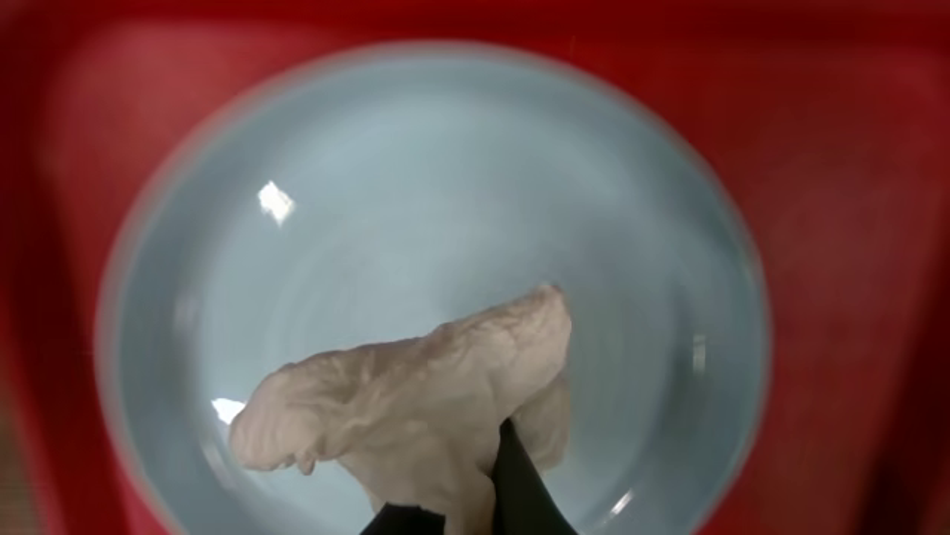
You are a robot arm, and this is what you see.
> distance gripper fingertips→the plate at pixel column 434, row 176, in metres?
That's about 0.068 m.
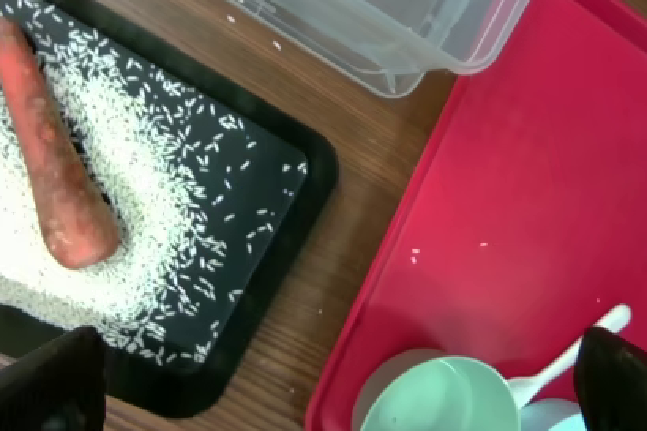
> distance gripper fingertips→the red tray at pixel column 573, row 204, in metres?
That's about 0.364 m.
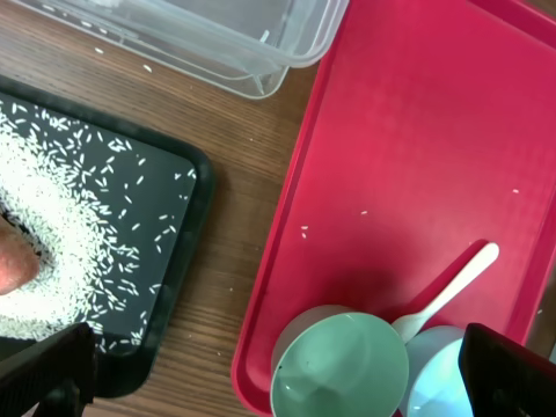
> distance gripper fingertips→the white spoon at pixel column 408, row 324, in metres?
That's about 0.293 m.
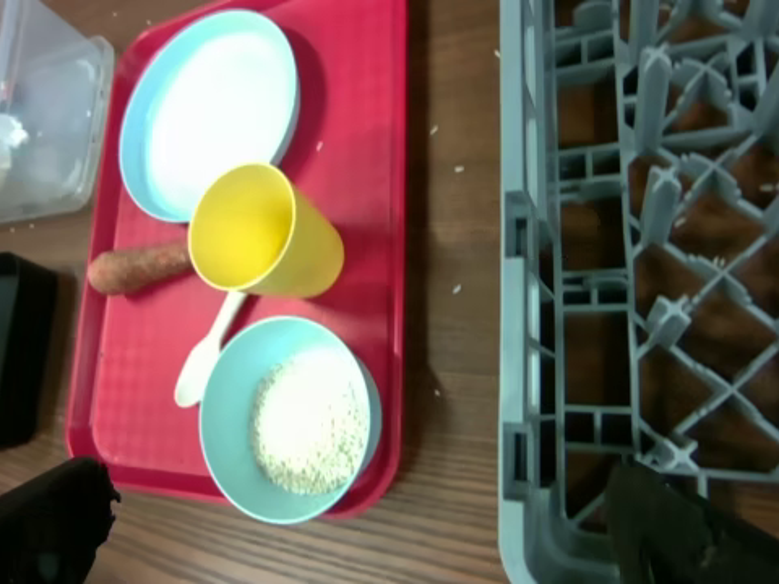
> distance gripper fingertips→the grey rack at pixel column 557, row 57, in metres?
That's about 0.305 m.
